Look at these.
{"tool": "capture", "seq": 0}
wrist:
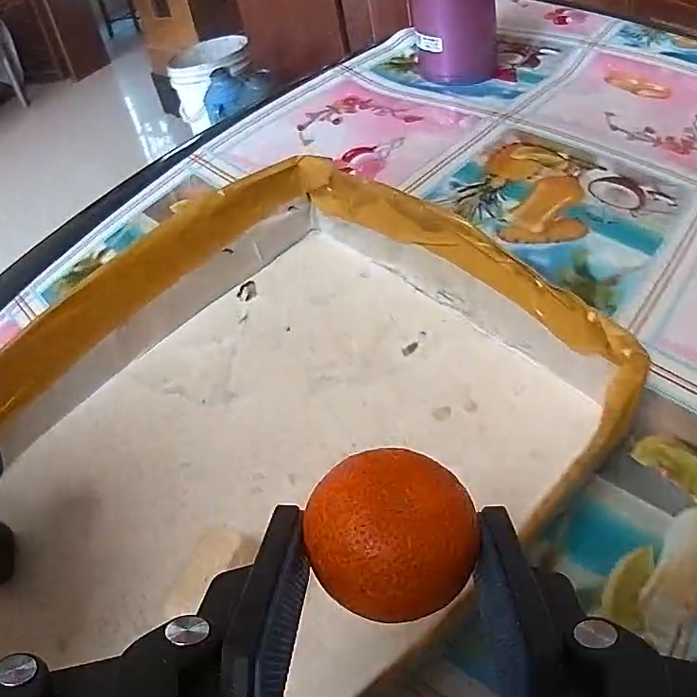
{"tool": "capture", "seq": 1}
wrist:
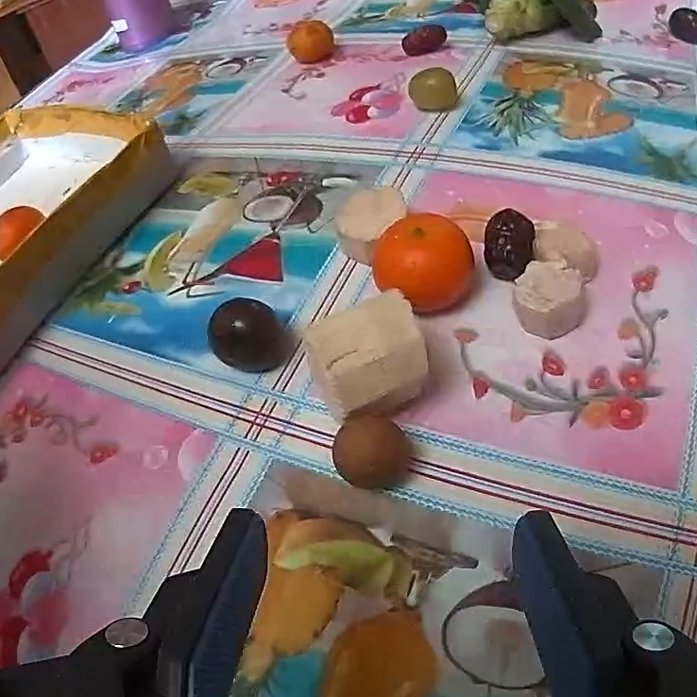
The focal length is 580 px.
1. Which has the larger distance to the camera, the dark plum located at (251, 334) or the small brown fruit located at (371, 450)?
The dark plum.
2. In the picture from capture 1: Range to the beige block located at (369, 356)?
Roughly 15.8 centimeters.
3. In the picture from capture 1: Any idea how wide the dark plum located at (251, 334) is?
Roughly 3.0 centimeters.
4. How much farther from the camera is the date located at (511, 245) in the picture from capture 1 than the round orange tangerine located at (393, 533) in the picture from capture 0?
10.2 centimeters.
